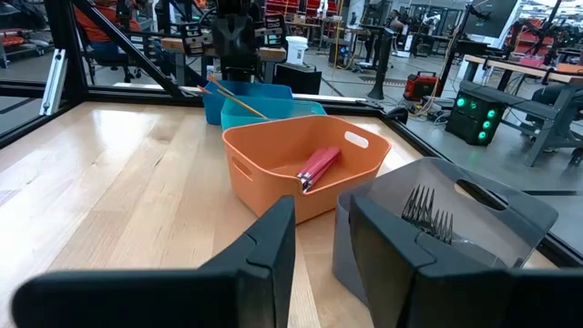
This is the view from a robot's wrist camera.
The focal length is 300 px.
Which side of the frame should the arm head for if it wants to avoid the grey bin located at (508, 230): right or left?
Left.
If this photo were placed immediately to the left of another photo, would the grey bin located at (508, 230) be closer to the join than to this photo's outer edge?
Yes.
